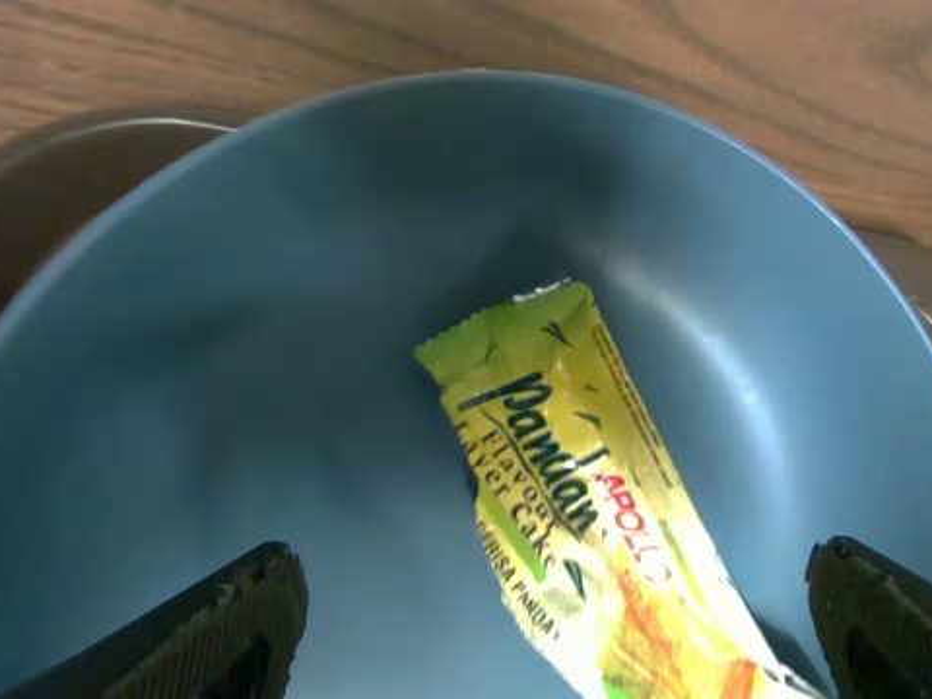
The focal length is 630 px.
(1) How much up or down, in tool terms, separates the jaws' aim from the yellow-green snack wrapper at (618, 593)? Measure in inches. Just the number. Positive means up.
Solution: -1.4
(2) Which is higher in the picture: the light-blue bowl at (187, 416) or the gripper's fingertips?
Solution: the light-blue bowl at (187, 416)
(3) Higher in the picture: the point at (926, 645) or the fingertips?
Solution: the fingertips
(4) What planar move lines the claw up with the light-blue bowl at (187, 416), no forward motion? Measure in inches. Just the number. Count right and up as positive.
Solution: [-2.8, 0.3]
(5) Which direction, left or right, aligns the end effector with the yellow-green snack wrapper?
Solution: right
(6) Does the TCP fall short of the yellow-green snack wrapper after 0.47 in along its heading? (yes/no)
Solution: yes
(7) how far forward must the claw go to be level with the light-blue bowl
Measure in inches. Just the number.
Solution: 1.3
